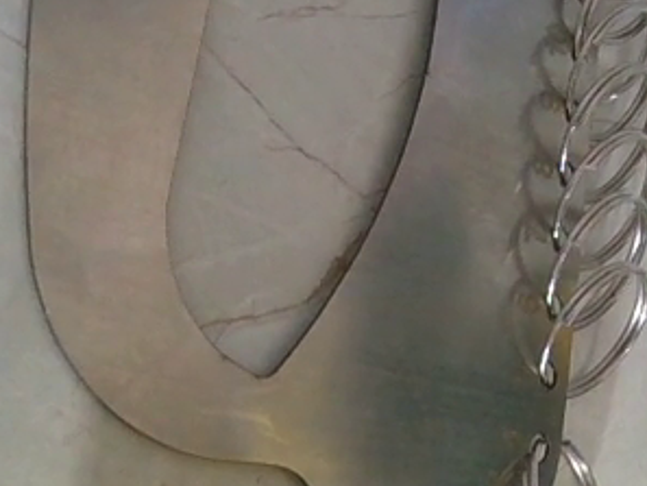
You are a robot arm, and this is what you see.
**Question:** Is the separation between the plate at <406, 365> and the camera under 5 cm? (yes/no)
**Answer:** no

**Question:** Is the separation between point <160, 81> and the camera under 20 cm? (yes/no)
**Answer:** yes

**Question:** Is the separation between point <271, 382> and the camera under 20 cm? (yes/no)
**Answer:** yes

